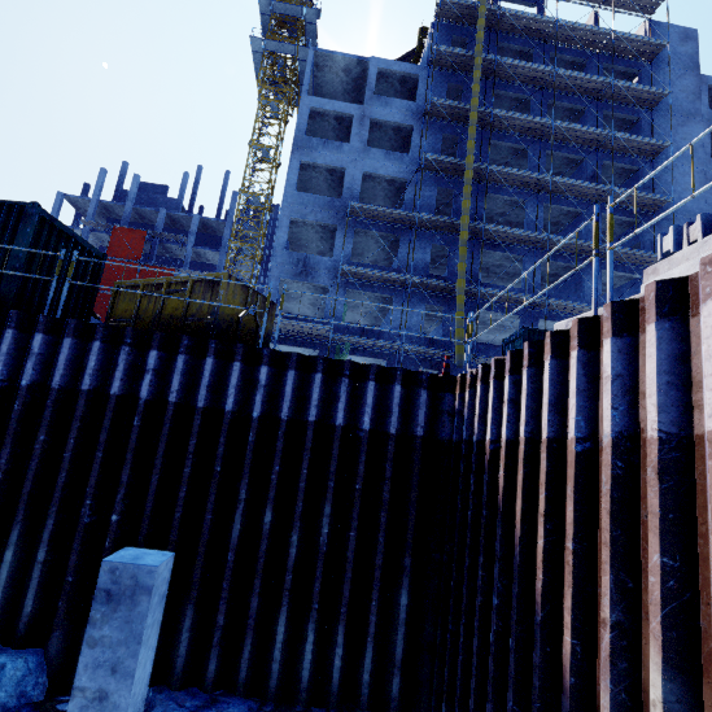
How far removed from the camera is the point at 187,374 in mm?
7500

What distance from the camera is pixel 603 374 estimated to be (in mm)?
3848

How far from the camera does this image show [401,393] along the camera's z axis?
307 inches

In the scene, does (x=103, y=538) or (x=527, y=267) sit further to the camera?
(x=527, y=267)

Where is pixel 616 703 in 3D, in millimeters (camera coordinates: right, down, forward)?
(1991, 2660, 3143)

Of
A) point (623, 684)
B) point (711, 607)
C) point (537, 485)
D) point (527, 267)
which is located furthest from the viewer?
point (527, 267)

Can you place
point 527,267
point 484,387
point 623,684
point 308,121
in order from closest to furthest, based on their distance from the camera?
point 623,684, point 484,387, point 527,267, point 308,121

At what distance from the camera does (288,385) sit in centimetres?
756

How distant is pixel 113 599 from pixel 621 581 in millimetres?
4993

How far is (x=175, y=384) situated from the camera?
7.35 m

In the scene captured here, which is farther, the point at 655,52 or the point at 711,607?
the point at 655,52

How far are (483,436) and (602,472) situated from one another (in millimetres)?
2848

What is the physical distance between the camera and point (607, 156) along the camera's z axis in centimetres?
2896

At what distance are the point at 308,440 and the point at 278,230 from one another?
20601 mm

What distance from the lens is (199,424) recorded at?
725cm

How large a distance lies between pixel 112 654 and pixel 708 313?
629 centimetres

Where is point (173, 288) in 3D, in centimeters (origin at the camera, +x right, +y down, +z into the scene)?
(-418, -153, 944)

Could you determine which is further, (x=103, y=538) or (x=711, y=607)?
(x=103, y=538)

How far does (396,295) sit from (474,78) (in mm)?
14415

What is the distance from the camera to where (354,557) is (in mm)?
7081

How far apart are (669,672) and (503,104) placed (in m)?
35.7

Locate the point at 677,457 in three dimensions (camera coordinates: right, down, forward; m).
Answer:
(2.33, 0.74, 3.03)

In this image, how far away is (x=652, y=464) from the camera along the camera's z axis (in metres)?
3.14
